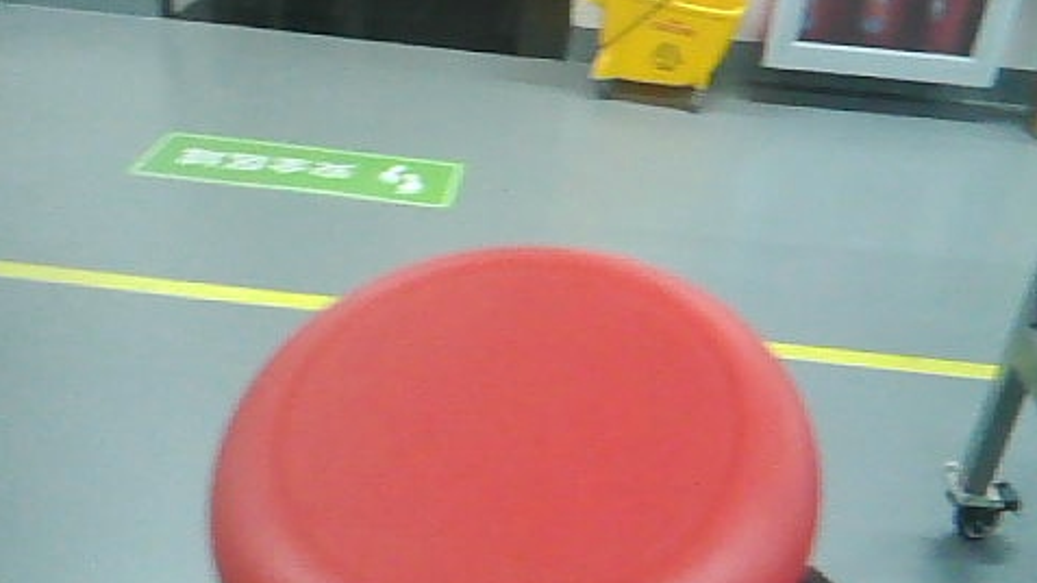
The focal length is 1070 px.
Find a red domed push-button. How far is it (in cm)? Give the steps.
Position in the image: (516, 486)
Edges: (213, 510), (819, 488)
Size in pixels = √((819 - 213)² + (510 - 488)²) = 606 px
True size ≈ 4.3 cm
Distance from the camera = focal length · true size / size in pixels = 1070 · 4.3 / 606 = 7.6 cm
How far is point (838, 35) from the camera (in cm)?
328.4
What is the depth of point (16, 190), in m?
2.469
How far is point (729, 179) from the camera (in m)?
2.832
